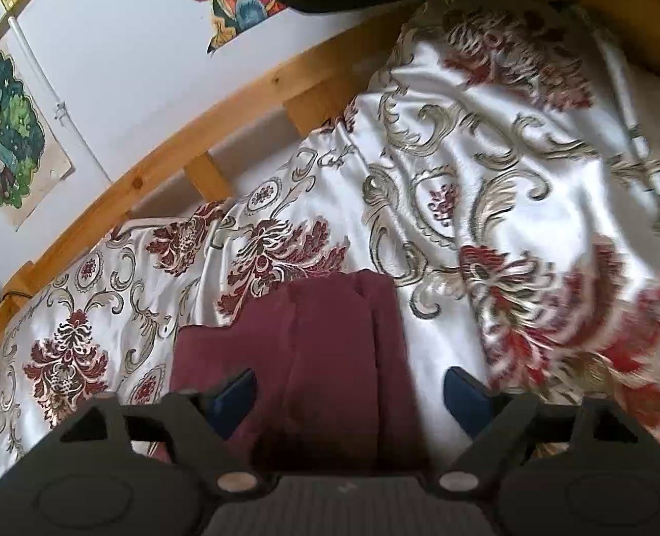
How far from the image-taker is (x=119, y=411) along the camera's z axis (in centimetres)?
7.8

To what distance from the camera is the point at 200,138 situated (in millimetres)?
536

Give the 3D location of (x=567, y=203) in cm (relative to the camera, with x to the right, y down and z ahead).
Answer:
(14.2, -4.1, 19.7)

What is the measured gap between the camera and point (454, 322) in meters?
0.23

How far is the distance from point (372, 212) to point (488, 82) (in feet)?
0.50

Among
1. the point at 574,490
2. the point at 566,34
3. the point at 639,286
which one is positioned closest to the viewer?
the point at 574,490

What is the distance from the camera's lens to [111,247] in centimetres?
56.2

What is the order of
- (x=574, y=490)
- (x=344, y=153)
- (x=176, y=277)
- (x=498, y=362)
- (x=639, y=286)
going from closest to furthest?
(x=574, y=490) < (x=639, y=286) < (x=498, y=362) < (x=344, y=153) < (x=176, y=277)

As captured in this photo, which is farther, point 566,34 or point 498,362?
point 566,34

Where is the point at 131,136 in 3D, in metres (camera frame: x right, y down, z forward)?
(-0.351, -0.234, 0.581)

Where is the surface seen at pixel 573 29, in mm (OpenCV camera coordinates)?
(228, -234, 257)

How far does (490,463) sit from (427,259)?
22.7 cm

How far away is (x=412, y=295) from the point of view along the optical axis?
264 millimetres

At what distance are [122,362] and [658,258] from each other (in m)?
0.55

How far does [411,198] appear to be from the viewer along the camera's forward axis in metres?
0.32

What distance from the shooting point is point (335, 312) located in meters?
0.28

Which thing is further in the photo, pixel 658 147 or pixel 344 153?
pixel 344 153

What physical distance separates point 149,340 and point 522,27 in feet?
1.79

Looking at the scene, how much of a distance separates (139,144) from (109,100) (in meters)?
0.11

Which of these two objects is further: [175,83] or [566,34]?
[175,83]

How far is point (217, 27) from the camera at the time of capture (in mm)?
506

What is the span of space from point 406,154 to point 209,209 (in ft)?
1.10

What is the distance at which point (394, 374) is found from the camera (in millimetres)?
223
